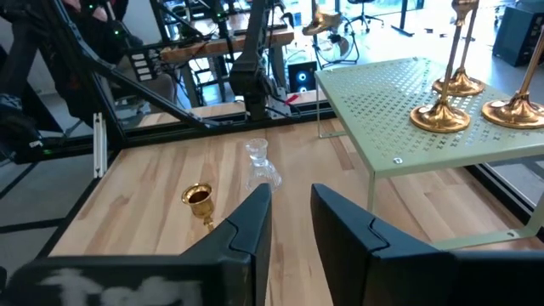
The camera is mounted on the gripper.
Input: How much farther forward along the gripper's axis is the short gold candlestick located at (467, 86) than the fingertips? (in inches) Roughly is fine. Digits only.
Output: 12
Input: Ignoring left-right and up-down, how far ahead of the fingers along the tool axis is the matt pale-green perforated metal stand located at (375, 92)? (in inches) Roughly is fine. Digits only.
Output: 14
Input: Is the short gold candlestick located at (467, 86) on the left or right of the gripper as seen in the photo?
Output: right
